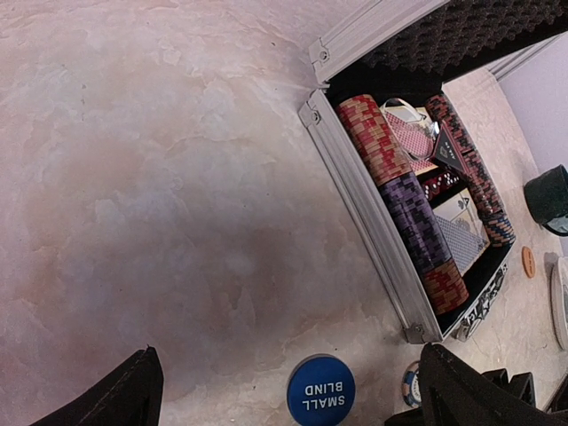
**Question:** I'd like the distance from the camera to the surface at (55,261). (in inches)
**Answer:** 5.2 inches

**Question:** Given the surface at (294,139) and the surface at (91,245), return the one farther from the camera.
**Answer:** the surface at (294,139)

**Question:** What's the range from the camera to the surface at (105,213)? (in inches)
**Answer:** 6.1 inches

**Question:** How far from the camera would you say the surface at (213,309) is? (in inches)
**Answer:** 6.5 inches

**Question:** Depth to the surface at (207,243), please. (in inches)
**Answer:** 6.9 inches

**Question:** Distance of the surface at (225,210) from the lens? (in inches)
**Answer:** 7.4 inches

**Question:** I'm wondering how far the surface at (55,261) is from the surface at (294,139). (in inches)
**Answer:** 7.1 inches

